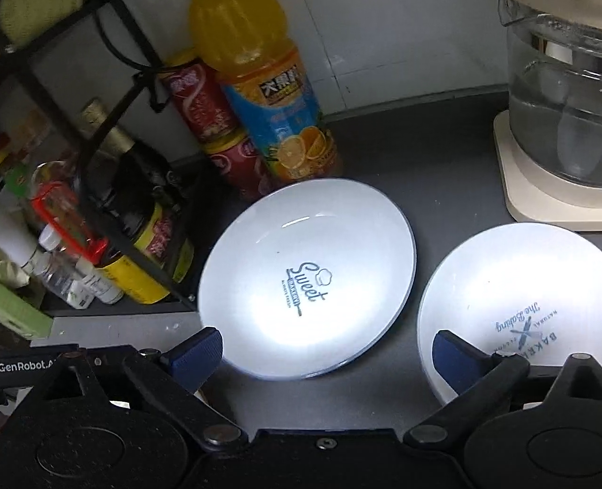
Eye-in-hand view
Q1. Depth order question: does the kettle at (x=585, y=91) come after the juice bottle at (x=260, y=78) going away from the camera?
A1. no

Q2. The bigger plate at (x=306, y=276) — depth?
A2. about 32.0 cm

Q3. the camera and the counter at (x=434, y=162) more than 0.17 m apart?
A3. yes

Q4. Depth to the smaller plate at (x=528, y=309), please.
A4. about 22.1 cm

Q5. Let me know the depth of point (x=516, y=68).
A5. about 20.7 cm

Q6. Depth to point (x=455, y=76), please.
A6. about 32.4 cm

